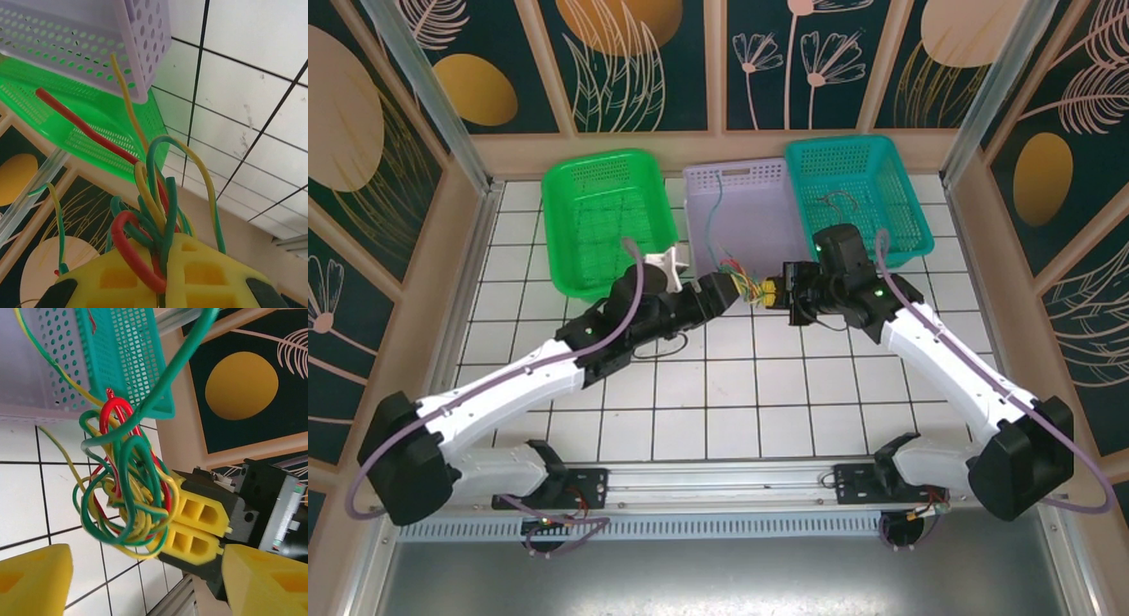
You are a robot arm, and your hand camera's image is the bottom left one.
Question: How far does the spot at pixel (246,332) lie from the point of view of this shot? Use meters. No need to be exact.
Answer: It's 0.66 m away.

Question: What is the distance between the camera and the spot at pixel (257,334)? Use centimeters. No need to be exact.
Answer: I'd estimate 65 cm.

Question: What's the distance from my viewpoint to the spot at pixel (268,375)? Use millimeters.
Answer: Estimated at 636 mm.

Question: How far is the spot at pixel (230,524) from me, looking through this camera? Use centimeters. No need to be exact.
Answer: 15 cm from the camera.

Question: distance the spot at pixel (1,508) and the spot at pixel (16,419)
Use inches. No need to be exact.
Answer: Straight line: 4 in.

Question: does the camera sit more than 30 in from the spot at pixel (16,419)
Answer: No.

